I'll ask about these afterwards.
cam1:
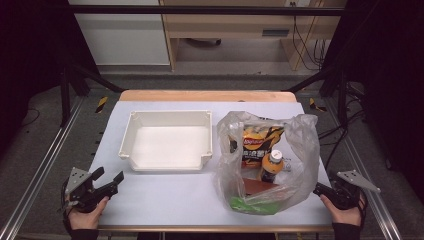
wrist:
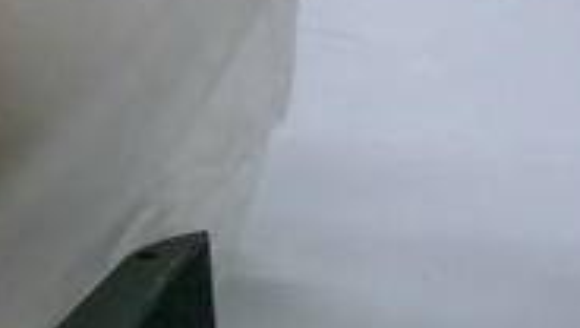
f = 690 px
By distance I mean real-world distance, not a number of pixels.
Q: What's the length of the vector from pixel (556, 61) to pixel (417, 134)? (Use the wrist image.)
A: About 6.2 cm, straight-line.
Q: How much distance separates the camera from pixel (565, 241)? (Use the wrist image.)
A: I'd say 17.4 cm.
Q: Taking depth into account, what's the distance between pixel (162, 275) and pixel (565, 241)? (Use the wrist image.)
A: It comes to 12.6 cm.
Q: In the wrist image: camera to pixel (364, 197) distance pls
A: That's 19.9 cm.
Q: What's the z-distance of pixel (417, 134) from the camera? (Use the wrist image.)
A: About 21.6 cm from the camera.
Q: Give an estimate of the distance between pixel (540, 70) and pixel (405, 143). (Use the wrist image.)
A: Around 6.0 cm, point to point.
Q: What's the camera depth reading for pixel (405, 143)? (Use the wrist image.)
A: Its depth is about 21.4 cm.
